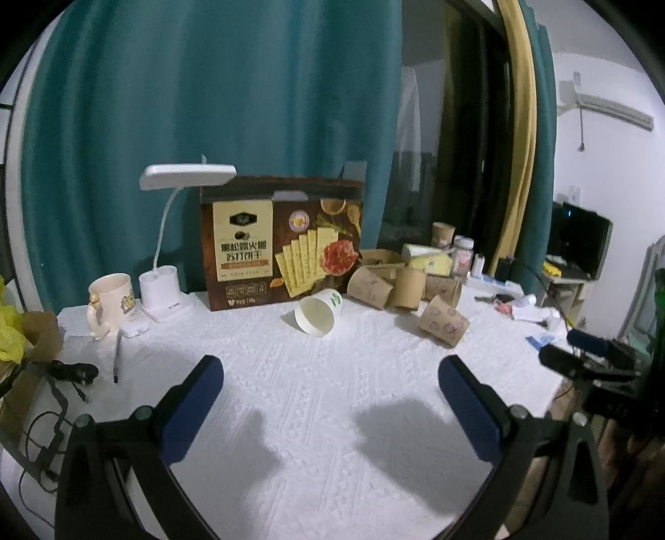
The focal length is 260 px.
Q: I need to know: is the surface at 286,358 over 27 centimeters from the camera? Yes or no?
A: yes
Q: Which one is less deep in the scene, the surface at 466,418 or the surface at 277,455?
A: The surface at 466,418 is nearer.
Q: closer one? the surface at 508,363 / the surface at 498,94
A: The surface at 508,363 sits closer.
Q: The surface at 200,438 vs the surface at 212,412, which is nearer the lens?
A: The surface at 200,438, I think.
